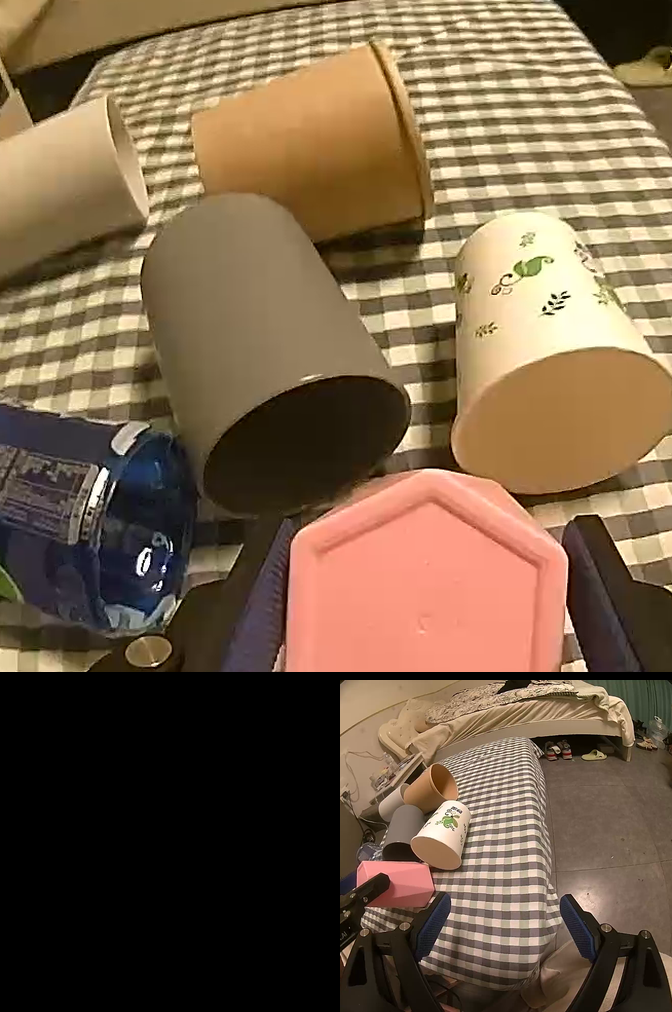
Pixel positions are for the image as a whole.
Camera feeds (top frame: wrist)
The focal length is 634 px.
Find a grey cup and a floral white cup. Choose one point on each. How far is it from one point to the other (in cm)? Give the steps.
Grey cup: pixel (267, 355), depth ≈ 16.8 cm
Floral white cup: pixel (554, 355), depth ≈ 16.4 cm
Gap across the image ≈ 7.7 cm
Depth gap = 16.8 - 16.4 = 0.4 cm
Distance = sqrt(gap across the image^2 + depth gap^2) = sqrt(7.7^2 + 0.4^2) = 7.7 cm
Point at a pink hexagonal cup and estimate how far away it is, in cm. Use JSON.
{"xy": [425, 612], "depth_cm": 9.2}
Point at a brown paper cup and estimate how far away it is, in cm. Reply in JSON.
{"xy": [306, 149], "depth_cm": 22.8}
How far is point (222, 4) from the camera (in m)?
1.039
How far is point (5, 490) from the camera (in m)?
0.148
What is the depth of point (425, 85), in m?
0.370
